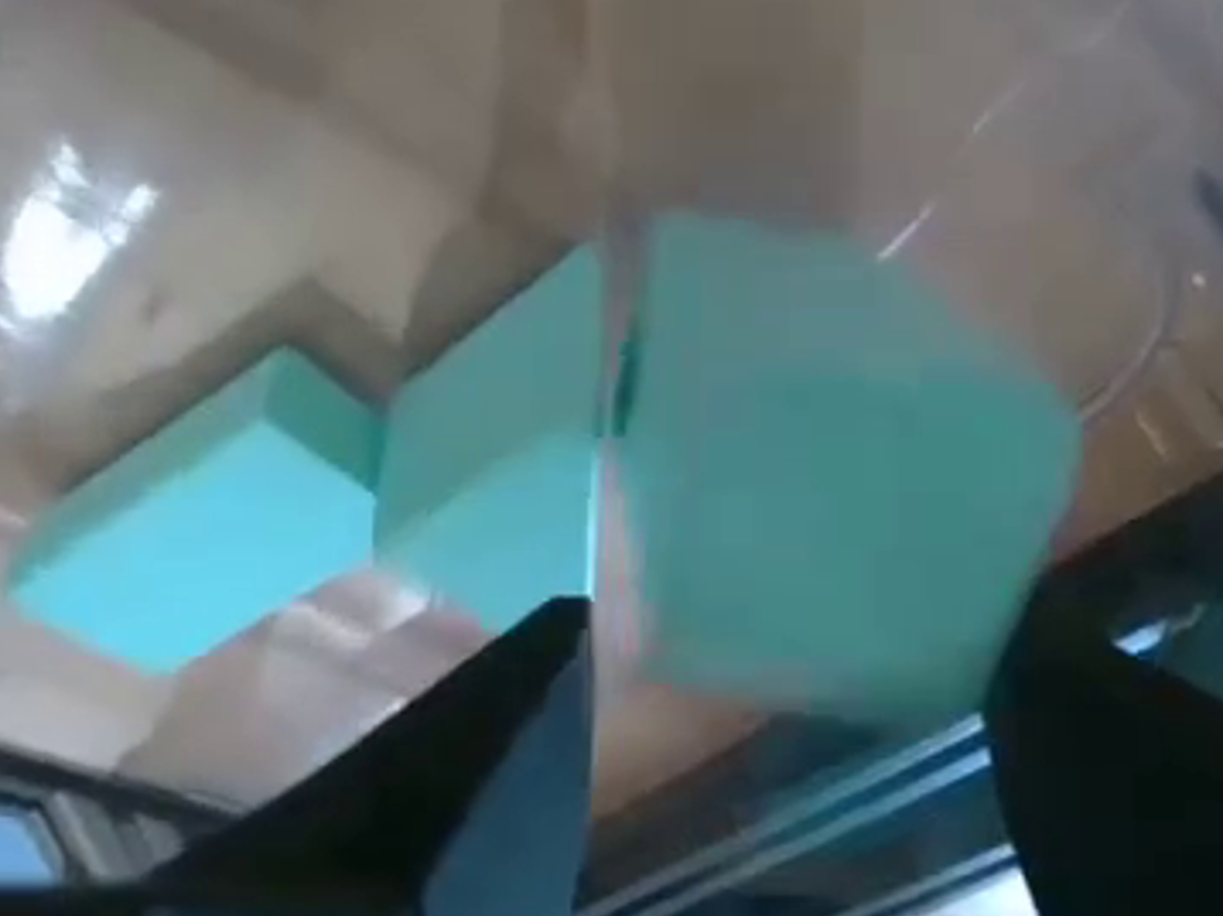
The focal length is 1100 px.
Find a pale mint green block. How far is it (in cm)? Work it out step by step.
Location: (216, 521)
Edge pixels: (147, 437), (264, 614)
Apparent size = sqrt((264 - 147)**2 + (614 - 437)**2) = 212 px
Real size ~ 3.3 cm
Distance = focal length * real size / apparent size = 1100 * 3.3 / 212 = 17.1 cm
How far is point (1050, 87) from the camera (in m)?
0.143
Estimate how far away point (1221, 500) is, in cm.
20.4
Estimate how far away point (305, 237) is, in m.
0.151
